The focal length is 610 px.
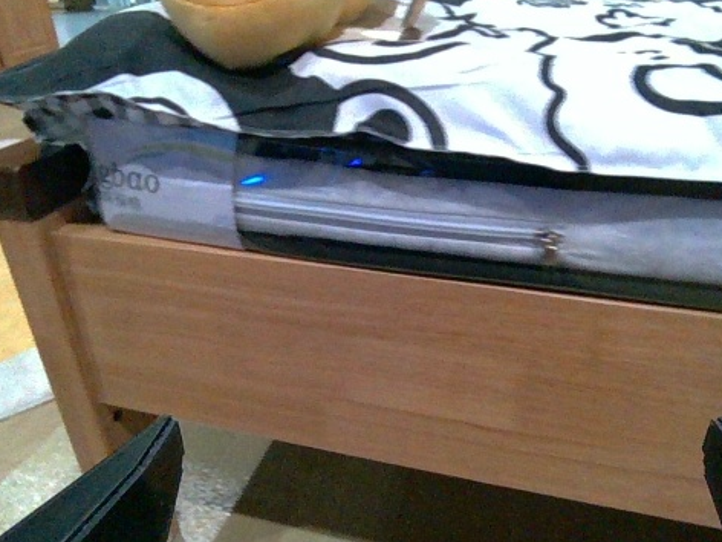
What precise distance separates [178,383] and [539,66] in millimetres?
342

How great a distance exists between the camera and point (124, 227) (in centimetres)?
42.7

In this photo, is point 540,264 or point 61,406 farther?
point 61,406

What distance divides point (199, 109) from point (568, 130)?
20.7cm

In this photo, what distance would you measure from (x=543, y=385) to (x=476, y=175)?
0.142 meters

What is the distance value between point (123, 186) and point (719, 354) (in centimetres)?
38.2

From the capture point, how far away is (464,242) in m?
0.353

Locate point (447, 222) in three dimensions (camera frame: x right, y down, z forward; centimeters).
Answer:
(5.0, -2.7, 35.1)

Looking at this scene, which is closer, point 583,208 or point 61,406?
point 583,208

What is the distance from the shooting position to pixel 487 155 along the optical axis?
1.067 feet

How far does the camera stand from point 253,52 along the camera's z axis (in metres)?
0.379

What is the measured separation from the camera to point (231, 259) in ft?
1.321

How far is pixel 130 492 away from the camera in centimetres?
8.1

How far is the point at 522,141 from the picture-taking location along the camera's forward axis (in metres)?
0.325

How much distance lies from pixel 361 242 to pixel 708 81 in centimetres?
21.3

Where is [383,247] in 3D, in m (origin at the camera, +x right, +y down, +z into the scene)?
(0.014, -0.014, 0.372)

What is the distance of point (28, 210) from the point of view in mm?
412

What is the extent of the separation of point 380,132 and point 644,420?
24.0 cm

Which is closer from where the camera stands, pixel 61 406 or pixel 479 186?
pixel 479 186

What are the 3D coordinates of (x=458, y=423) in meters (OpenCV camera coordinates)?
(0.067, 0.105, 0.411)

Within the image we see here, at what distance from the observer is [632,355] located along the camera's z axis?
352 millimetres
